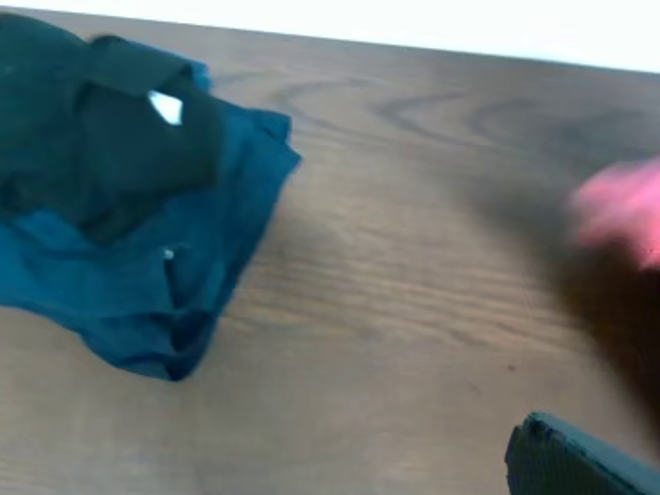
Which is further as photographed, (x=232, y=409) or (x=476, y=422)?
(x=476, y=422)

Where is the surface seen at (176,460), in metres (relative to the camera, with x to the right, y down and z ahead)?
(-0.112, 0.156, 0.415)

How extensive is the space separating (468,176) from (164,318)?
344 millimetres

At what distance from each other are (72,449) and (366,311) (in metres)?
0.26

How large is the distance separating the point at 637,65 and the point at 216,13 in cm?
48.4

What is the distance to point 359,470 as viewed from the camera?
0.44 meters

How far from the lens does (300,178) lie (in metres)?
0.56

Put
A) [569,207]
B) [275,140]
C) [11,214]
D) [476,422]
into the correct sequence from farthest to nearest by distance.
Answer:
[569,207] → [275,140] → [476,422] → [11,214]

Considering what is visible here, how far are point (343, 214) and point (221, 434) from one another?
22.8 cm

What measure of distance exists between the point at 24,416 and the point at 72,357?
0.06 metres

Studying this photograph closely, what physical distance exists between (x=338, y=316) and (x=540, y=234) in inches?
8.64

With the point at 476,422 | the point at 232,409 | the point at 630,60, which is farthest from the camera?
the point at 630,60

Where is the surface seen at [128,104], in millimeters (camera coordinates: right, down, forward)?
(-151, -107, 418)

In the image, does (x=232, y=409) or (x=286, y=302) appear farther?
(x=286, y=302)

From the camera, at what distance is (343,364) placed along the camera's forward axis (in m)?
0.48

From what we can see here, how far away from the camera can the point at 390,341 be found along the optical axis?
19.56 inches

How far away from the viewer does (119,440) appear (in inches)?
16.22

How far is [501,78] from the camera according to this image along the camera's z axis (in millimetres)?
679

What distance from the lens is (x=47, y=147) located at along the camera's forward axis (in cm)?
37.6

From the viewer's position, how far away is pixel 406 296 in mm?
521

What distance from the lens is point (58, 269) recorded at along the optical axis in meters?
0.38

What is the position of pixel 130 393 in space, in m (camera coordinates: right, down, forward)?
(-0.153, 0.112, 0.429)

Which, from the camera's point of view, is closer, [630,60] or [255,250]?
[255,250]
